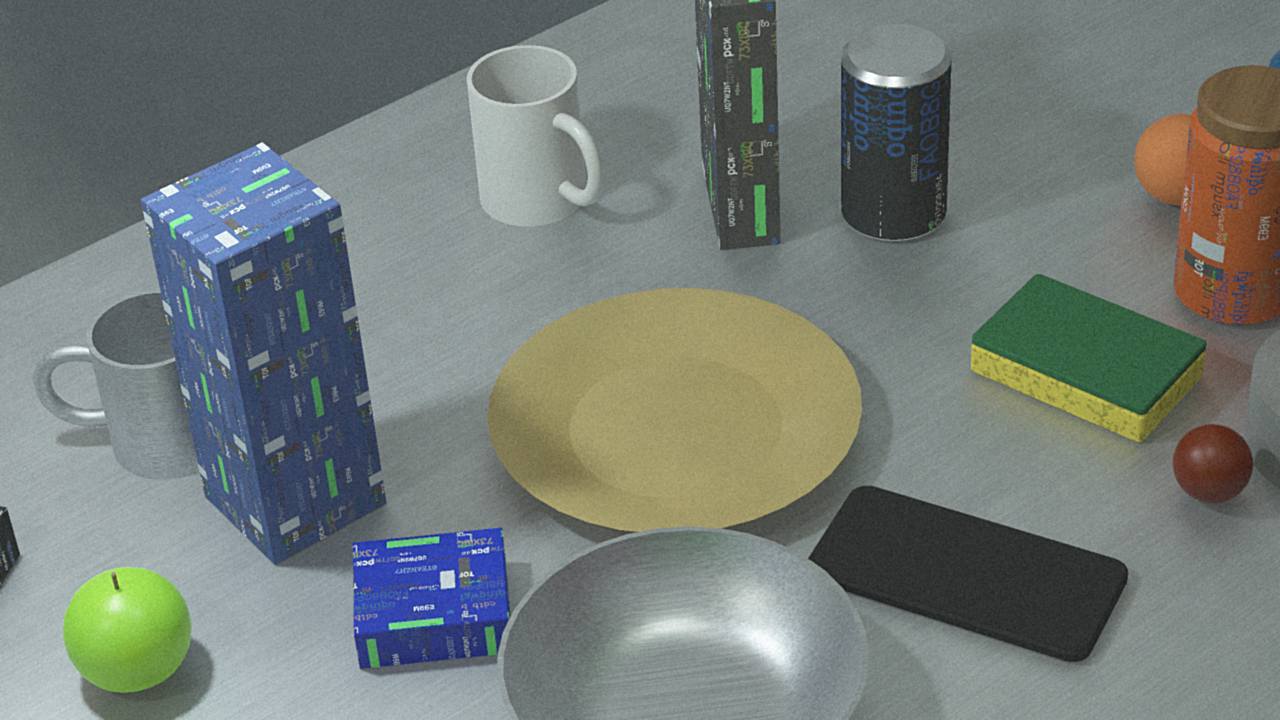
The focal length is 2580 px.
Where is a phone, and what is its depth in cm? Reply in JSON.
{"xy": [971, 572], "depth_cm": 136.2}
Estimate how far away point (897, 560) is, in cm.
137.2
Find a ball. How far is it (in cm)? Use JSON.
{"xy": [1212, 463], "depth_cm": 137.7}
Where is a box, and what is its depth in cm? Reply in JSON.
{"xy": [739, 119], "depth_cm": 153.9}
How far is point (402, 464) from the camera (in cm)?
146.3
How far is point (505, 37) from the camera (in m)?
3.301
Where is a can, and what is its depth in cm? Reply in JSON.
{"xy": [895, 132], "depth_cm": 154.1}
